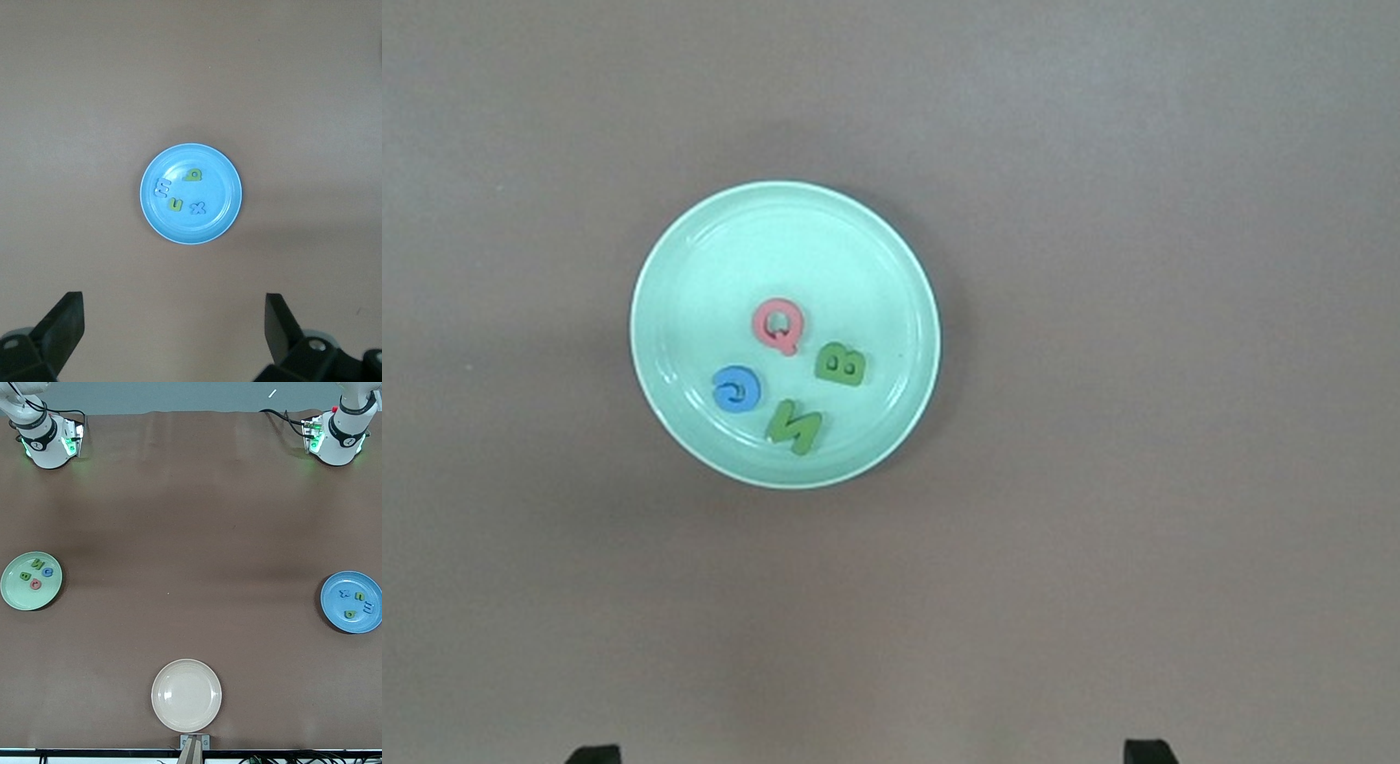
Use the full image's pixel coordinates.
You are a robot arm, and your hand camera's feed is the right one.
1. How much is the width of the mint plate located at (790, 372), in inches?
7.8
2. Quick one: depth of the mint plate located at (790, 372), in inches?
22.4
